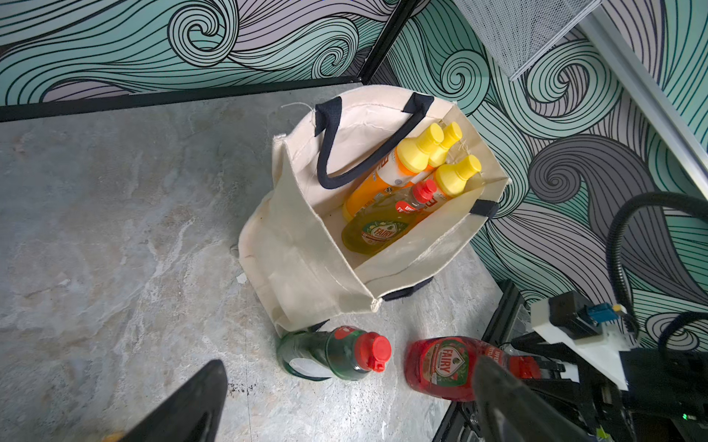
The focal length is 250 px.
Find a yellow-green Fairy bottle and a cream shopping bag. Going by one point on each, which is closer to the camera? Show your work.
Yellow-green Fairy bottle: pixel (377, 229), depth ≈ 43.5 cm
Cream shopping bag: pixel (306, 237), depth ≈ 20.9 cm
Compare the depths: 20.9 < 43.5
Closer to the camera: cream shopping bag
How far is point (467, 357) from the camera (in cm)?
37.9
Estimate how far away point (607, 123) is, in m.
0.492
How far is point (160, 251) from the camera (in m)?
0.340
